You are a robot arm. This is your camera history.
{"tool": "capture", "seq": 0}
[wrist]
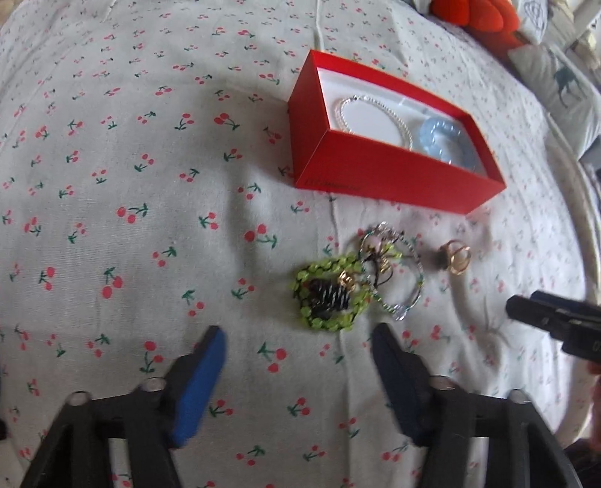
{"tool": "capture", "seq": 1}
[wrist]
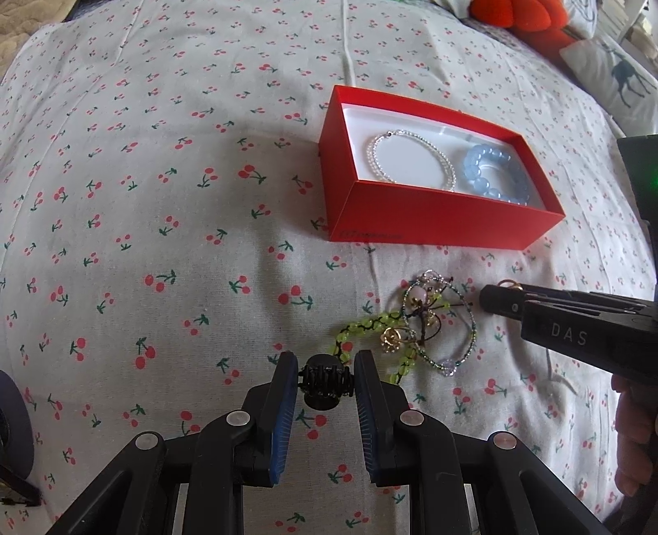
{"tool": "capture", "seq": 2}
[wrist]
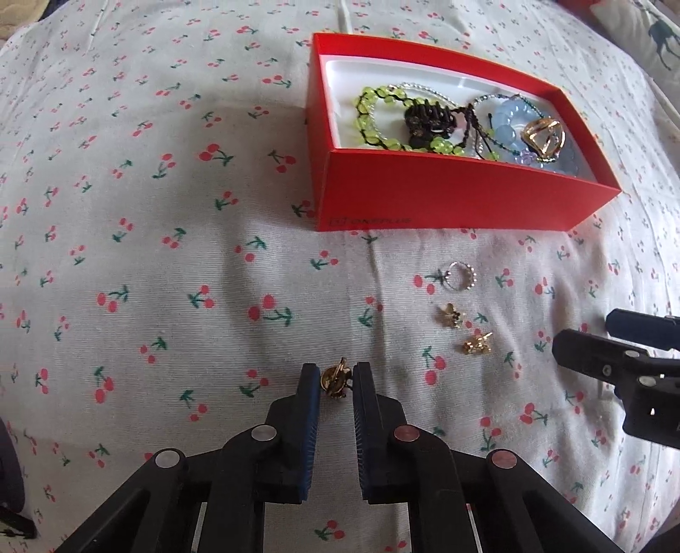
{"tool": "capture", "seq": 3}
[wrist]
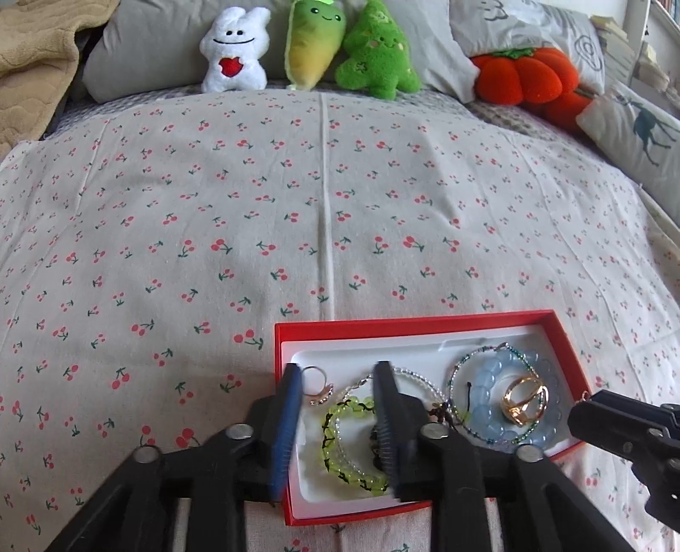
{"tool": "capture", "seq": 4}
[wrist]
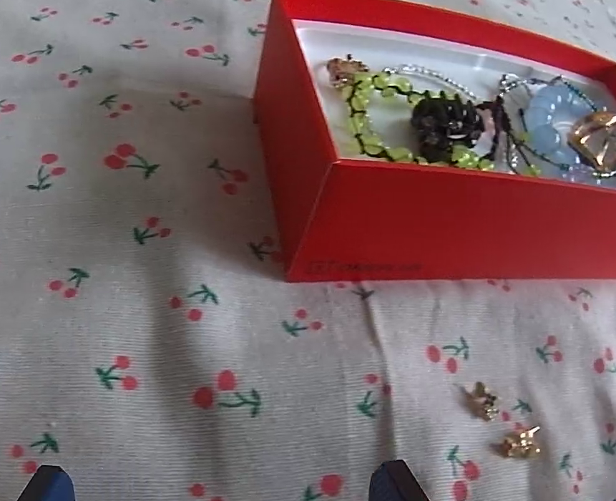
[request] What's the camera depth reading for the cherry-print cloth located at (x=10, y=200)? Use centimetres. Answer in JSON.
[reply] {"estimate_cm": 16.1}
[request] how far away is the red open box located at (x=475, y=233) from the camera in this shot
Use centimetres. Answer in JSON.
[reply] {"estimate_cm": 16.8}
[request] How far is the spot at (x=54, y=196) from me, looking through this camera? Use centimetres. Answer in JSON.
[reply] {"estimate_cm": 16.6}
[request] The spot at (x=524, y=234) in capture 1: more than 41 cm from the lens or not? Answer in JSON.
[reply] {"estimate": false}
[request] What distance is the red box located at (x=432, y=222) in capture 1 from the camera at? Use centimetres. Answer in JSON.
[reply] {"estimate_cm": 18.1}
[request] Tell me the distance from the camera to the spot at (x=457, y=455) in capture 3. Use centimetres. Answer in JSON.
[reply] {"estimate_cm": 6.6}
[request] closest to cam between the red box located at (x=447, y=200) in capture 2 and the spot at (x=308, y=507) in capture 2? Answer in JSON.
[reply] {"estimate": "spot at (x=308, y=507) in capture 2"}
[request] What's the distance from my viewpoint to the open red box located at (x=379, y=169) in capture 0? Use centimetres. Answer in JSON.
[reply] {"estimate_cm": 17.0}
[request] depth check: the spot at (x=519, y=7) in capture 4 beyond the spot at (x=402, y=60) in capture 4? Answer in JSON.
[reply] {"estimate": true}
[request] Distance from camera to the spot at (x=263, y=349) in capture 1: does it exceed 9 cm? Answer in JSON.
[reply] {"estimate": true}
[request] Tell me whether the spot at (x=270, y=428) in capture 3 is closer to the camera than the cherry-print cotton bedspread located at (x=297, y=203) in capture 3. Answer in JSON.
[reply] {"estimate": true}
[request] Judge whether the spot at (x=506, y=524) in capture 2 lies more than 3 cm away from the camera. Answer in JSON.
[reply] {"estimate": true}
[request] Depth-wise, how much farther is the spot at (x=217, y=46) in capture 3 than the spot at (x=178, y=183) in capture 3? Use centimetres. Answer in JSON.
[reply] {"estimate_cm": 10.6}
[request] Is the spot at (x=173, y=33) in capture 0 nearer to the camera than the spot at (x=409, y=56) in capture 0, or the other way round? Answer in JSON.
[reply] {"estimate": "spot at (x=173, y=33) in capture 0"}
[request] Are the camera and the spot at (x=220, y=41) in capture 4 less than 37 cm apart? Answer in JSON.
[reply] {"estimate": true}
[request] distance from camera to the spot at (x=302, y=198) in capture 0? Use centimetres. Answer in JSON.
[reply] {"estimate_cm": 18.3}
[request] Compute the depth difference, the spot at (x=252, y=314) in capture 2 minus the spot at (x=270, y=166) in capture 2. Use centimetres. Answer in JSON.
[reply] {"estimate_cm": -2.3}
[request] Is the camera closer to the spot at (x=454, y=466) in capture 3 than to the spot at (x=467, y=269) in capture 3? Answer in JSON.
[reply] {"estimate": true}
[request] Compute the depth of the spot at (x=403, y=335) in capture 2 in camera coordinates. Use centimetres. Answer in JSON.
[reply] {"estimate_cm": 13.9}
